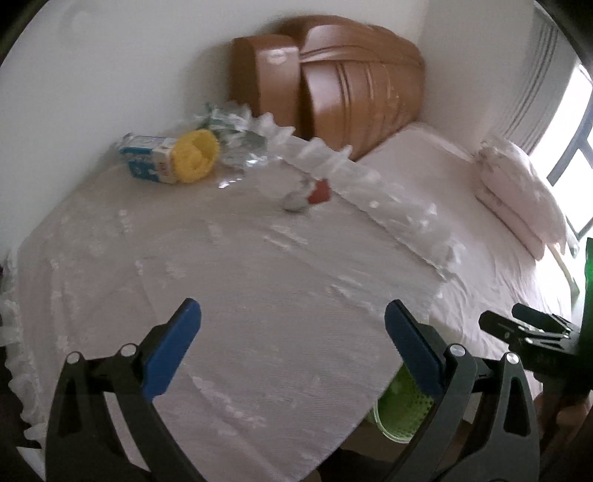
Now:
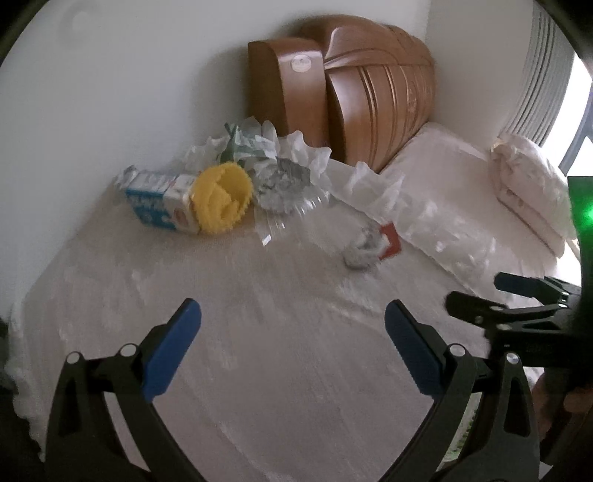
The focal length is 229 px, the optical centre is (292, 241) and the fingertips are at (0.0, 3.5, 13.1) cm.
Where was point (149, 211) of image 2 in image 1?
[139, 164]
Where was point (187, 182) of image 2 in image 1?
[171, 143]
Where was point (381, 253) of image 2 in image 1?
[310, 197]
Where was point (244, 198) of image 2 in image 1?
[212, 156]
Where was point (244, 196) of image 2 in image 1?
[212, 154]
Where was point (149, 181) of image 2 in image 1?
[142, 142]
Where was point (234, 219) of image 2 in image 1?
[203, 171]
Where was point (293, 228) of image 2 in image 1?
[248, 181]
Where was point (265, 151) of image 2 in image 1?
[236, 125]
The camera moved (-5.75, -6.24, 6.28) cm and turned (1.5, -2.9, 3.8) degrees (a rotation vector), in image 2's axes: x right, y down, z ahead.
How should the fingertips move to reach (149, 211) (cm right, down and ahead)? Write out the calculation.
In image 1: (139, 164)
Lens distortion: too large to triangulate
Depth ≈ 25.4 cm
Right of the camera ≈ -18.7 cm
Down from the camera ≈ -3.9 cm
Offset = (right, down, depth) - fingertips = (-18.7, -3.9, 25.4) - (0.0, 3.5, 13.1) = (-18.7, -7.4, 12.3) cm
Between the fingers? no
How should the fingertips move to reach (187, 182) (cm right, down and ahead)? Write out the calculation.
In image 1: (171, 143)
Lens distortion: too large to triangulate
Depth ≈ 24.0 cm
Right of the camera ≈ -12.3 cm
Down from the camera ≈ -6.8 cm
Offset = (right, down, depth) - fingertips = (-12.3, -6.8, 24.0) - (0.0, 3.5, 13.1) = (-12.3, -10.3, 10.9) cm
Between the fingers? no
